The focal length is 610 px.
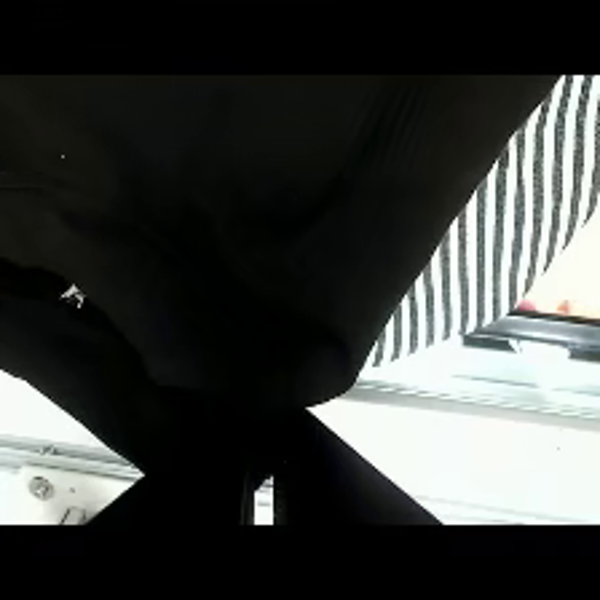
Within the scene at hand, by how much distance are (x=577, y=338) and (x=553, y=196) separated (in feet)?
0.30

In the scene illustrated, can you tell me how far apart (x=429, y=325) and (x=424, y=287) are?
0.03 m

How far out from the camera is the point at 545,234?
316mm

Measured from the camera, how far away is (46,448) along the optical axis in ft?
1.52

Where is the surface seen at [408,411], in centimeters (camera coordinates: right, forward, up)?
(9.5, 39.3, -5.0)

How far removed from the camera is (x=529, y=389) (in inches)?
14.58

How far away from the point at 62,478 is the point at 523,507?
1.095ft

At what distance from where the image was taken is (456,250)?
32.5 cm

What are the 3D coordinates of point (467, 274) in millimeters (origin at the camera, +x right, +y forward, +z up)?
(113, 334, 32)

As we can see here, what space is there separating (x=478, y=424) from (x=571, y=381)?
0.06 m

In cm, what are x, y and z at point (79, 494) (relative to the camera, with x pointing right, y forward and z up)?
(-14.0, 47.6, -12.6)

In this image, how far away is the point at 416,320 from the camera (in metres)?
0.35

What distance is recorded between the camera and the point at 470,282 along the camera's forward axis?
33.7 centimetres

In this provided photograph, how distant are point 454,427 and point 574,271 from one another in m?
0.12

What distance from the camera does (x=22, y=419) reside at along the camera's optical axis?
452 millimetres

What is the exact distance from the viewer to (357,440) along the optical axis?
411 millimetres

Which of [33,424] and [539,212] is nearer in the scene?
[539,212]

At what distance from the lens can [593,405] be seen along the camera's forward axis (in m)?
0.37

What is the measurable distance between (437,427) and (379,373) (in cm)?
5.5
